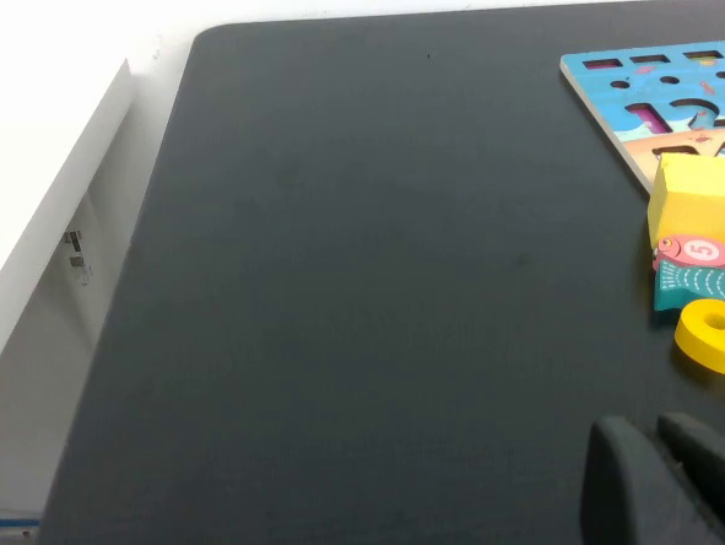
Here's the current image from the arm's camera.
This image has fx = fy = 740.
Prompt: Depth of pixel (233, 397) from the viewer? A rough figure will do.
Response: About 26 centimeters

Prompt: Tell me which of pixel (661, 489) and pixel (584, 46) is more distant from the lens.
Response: Pixel (584, 46)

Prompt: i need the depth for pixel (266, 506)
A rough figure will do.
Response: About 23 centimeters

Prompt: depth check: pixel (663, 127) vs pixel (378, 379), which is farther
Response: Pixel (663, 127)

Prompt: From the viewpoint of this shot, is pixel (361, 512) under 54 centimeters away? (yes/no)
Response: Yes

